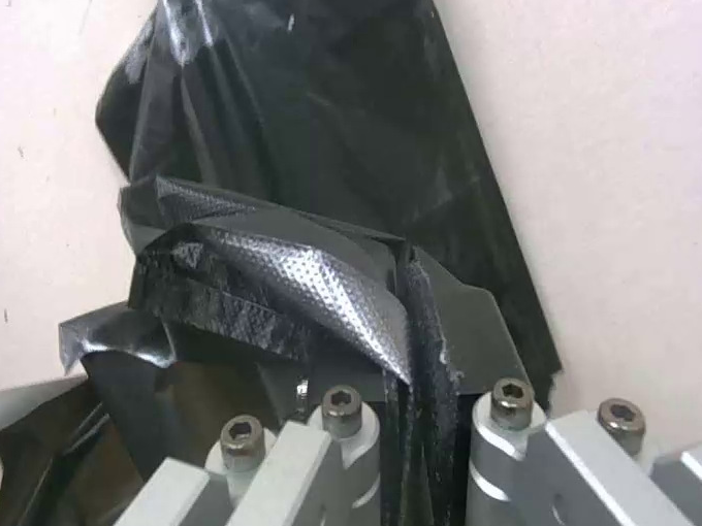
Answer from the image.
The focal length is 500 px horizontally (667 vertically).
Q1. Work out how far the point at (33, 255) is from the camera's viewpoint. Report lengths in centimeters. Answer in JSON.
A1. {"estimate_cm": 50.4}

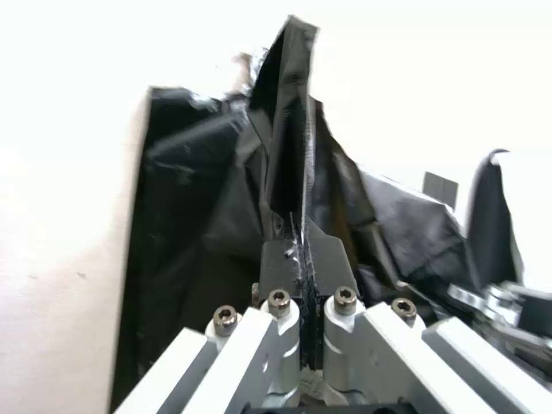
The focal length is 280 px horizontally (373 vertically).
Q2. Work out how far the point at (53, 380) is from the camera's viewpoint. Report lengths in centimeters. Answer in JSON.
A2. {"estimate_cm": 28.6}

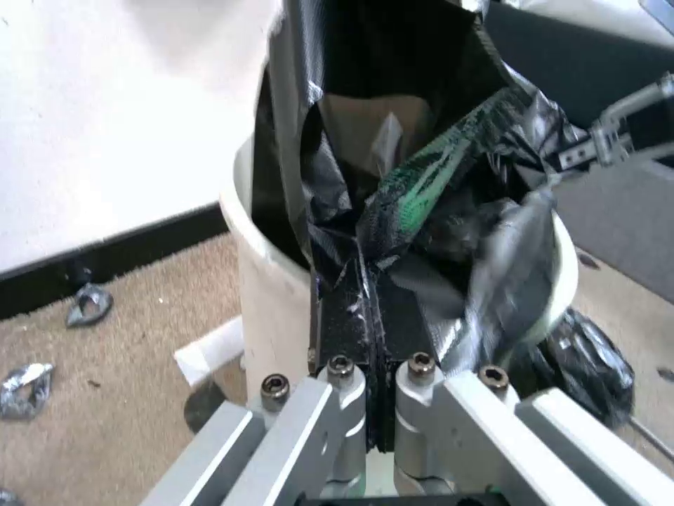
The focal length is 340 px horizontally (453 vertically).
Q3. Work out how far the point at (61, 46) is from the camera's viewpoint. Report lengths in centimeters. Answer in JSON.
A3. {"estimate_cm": 37.6}

